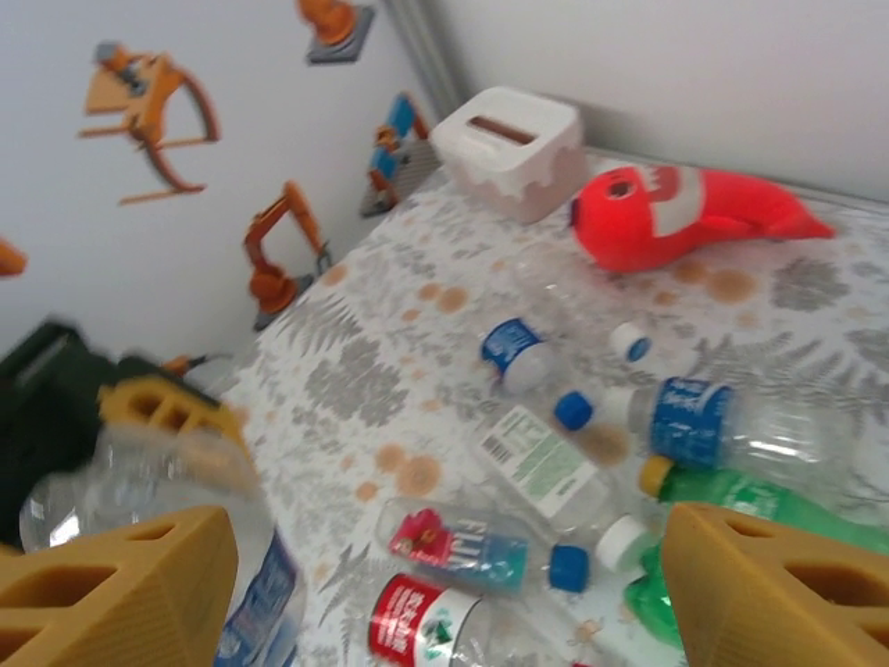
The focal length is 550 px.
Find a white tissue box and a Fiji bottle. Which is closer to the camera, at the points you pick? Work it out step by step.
White tissue box: pixel (509, 146), depth ≈ 64.0 cm
Fiji bottle: pixel (500, 542), depth ≈ 39.1 cm
Compare the depths: 39.1 < 64.0
Closer: Fiji bottle
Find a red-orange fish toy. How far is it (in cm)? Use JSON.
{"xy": [682, 209], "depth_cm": 48.8}
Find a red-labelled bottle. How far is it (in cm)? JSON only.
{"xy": [416, 617], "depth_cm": 36.8}
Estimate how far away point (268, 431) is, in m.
0.640
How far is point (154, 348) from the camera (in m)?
0.759
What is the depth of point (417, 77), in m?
0.849
